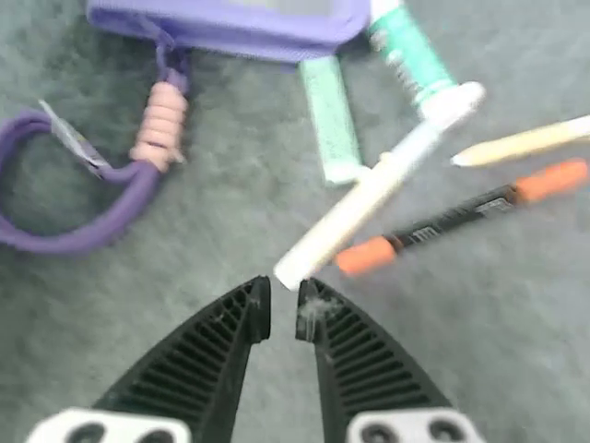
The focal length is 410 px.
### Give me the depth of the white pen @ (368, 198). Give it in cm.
20.0 centimeters

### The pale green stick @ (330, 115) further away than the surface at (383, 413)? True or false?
true

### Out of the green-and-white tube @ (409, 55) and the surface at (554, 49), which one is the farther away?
the surface at (554, 49)

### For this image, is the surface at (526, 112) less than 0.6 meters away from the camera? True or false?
true

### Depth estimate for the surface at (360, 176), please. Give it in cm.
19.9 centimeters

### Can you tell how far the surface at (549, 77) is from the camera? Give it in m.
0.234 meters

